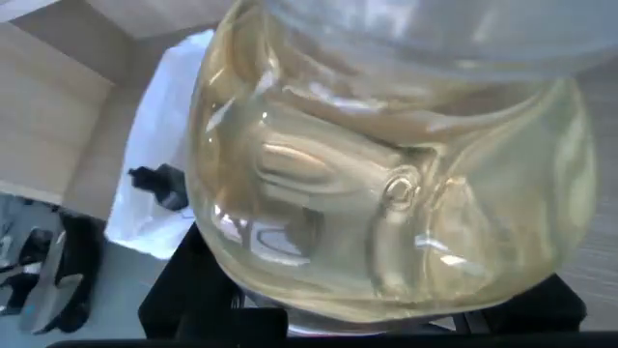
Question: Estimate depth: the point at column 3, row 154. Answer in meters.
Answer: approximately 0.683 meters

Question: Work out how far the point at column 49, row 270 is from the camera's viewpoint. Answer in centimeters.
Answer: approximately 169.9 centimeters

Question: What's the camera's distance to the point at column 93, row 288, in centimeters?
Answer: approximately 174.5 centimeters

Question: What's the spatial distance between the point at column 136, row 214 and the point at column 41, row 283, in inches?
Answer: approximately 69.6 inches

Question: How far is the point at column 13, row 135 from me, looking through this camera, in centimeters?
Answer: approximately 69.4 centimeters

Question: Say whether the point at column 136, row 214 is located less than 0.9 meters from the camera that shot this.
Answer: yep

